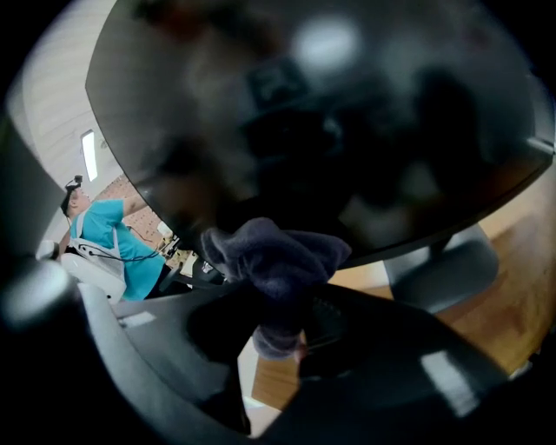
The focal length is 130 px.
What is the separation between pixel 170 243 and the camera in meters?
2.357

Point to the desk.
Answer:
(518, 292)

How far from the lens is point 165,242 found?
2374mm

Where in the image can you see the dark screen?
(330, 113)

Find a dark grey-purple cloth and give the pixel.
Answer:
(274, 256)

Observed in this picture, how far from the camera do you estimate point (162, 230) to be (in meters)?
2.116
